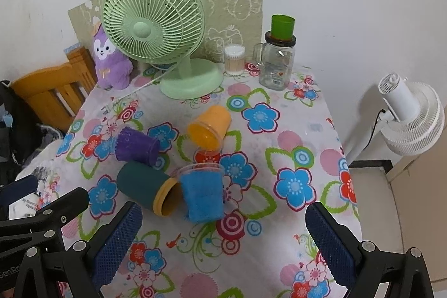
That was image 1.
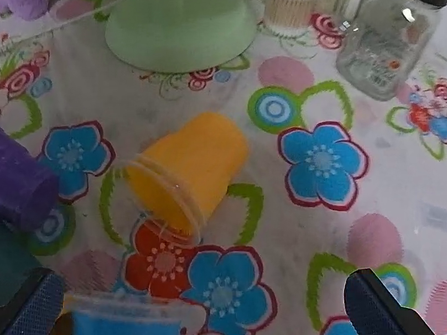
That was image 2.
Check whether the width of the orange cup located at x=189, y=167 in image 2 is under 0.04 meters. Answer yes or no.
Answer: no
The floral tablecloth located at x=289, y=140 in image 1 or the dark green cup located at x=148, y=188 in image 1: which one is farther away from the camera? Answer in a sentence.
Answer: The floral tablecloth lies farther out.
